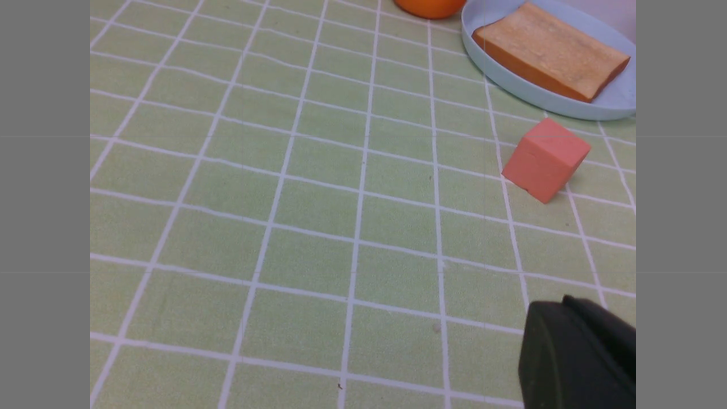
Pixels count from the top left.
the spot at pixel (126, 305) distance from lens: 22.2 cm
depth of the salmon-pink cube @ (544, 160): 32.2 cm
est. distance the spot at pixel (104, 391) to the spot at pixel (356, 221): 14.6 cm
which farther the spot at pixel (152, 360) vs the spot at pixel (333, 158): the spot at pixel (333, 158)
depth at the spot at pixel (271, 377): 21.4 cm
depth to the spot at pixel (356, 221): 28.7 cm
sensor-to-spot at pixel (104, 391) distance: 19.6 cm
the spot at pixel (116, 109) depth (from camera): 30.6 cm
